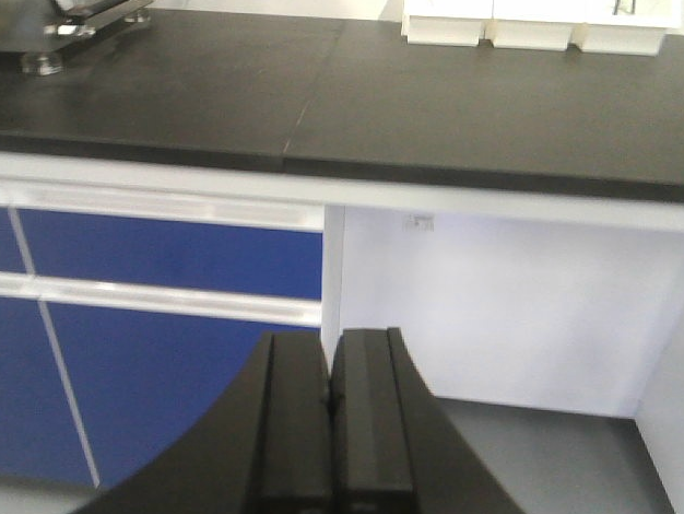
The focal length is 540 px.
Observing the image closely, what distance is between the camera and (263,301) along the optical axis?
2.300 feet

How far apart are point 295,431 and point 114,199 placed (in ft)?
2.03

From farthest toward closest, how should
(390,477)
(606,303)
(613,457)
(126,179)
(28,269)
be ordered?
(613,457)
(606,303)
(28,269)
(126,179)
(390,477)

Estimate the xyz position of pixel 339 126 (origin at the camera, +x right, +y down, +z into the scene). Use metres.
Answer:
(-0.003, -0.156, 0.638)

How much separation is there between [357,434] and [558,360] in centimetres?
116.0

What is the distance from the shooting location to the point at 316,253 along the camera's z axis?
65.2 cm

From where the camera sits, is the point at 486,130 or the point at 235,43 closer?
the point at 486,130

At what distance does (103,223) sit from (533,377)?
36.21 inches

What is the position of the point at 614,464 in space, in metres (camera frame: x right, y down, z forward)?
(0.555, 0.422, 1.142)

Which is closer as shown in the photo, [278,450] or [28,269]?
[278,450]

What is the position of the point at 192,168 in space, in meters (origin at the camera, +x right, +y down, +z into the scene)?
(-0.167, -0.098, 0.595)

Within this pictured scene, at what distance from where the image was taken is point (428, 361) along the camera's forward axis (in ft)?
3.88

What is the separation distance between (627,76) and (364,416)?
3.156 ft

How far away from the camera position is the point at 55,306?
743 mm

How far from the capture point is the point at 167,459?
0.07m

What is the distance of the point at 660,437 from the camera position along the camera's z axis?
1068mm

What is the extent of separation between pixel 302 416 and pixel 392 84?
749 millimetres

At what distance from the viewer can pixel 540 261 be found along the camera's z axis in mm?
1022

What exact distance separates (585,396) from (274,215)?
0.89 m

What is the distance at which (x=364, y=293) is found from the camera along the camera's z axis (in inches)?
43.42

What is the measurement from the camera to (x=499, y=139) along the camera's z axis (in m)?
0.63

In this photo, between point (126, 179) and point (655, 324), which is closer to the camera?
point (126, 179)

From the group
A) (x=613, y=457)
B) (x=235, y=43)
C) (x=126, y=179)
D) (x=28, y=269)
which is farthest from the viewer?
(x=613, y=457)
